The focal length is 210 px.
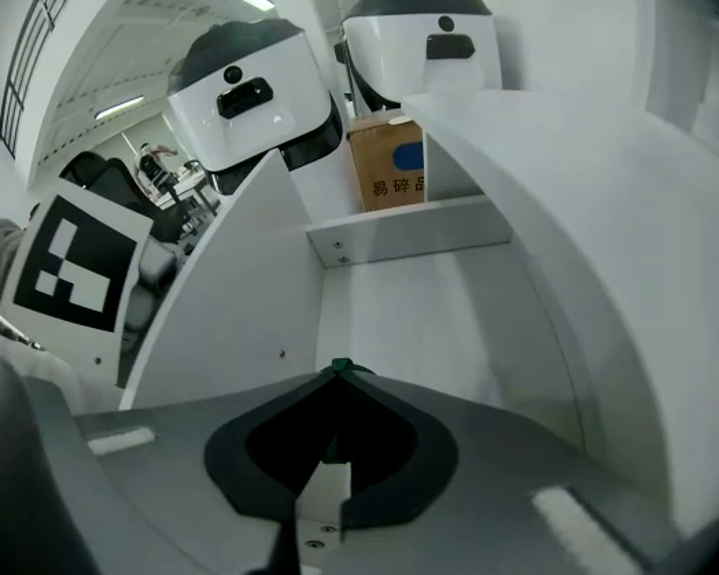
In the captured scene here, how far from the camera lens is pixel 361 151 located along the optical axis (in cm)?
42.4

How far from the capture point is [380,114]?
419 mm

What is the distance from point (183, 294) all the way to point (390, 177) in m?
0.51

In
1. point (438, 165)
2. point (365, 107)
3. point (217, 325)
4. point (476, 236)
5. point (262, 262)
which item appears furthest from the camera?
point (365, 107)

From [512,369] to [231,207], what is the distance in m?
0.30

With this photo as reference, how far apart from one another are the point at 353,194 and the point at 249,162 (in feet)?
1.27

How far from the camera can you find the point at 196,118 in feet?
1.27

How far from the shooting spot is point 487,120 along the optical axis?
0.275 feet

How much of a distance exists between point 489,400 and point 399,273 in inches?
7.40

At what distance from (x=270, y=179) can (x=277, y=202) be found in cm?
2.5

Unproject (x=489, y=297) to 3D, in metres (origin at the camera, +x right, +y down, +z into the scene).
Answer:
(0.164, 0.014, 0.242)

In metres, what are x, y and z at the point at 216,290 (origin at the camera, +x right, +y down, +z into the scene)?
(-0.086, 0.003, 0.108)

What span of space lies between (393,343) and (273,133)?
66.0cm

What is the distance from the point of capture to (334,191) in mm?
704

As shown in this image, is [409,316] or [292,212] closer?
[292,212]

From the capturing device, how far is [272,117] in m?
0.47

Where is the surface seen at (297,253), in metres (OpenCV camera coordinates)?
(-0.072, -0.039, 0.228)

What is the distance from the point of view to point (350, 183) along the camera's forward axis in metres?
0.71

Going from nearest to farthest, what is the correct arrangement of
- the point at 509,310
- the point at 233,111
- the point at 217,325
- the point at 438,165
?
the point at 217,325
the point at 438,165
the point at 509,310
the point at 233,111

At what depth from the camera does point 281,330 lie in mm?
180

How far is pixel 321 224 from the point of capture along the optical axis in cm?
26.1

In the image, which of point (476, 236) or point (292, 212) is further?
point (476, 236)
